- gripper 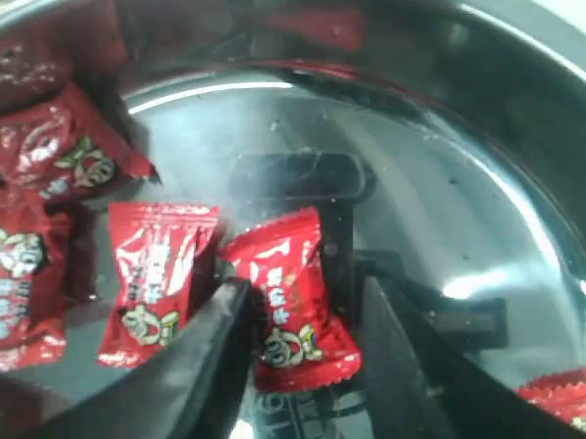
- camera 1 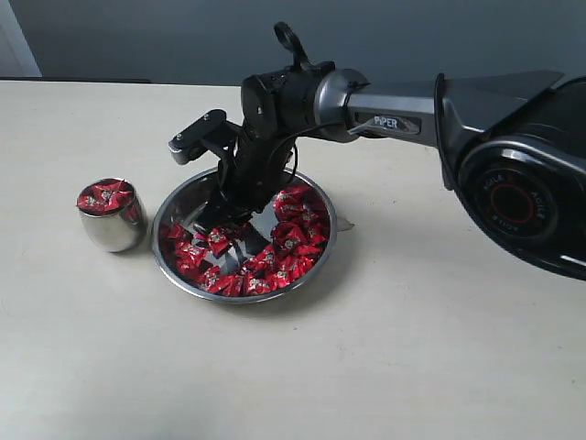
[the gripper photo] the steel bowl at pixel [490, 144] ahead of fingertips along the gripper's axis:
0.020 m
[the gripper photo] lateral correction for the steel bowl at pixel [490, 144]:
right: 0.047 m
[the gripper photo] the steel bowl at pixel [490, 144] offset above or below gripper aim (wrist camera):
up: 0.037 m
